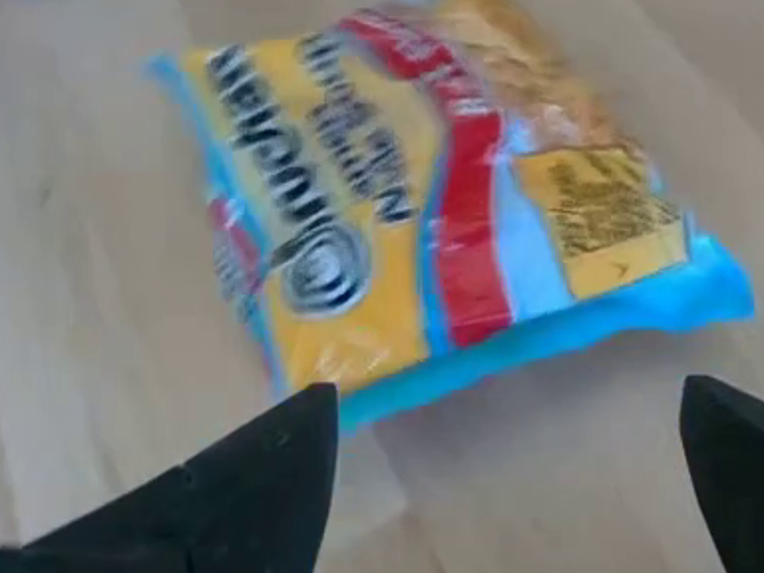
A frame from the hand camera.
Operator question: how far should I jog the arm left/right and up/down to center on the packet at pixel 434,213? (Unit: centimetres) left: 1.5 and up: 2.2
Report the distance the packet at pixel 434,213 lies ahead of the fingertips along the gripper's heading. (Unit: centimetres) 5.4
